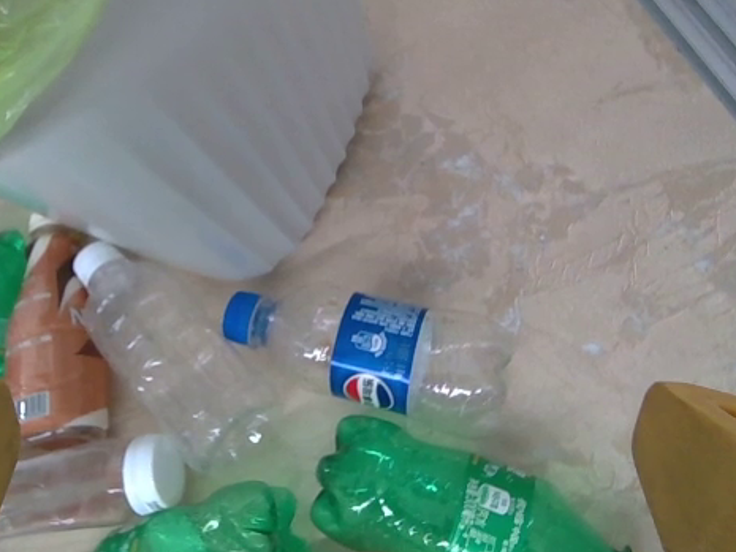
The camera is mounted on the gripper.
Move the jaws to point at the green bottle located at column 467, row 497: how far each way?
Right 64 millimeters, down 180 millimeters
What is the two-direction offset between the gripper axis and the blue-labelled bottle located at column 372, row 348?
Right 24 millimeters, down 144 millimeters
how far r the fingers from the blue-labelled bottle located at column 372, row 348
230 millimeters
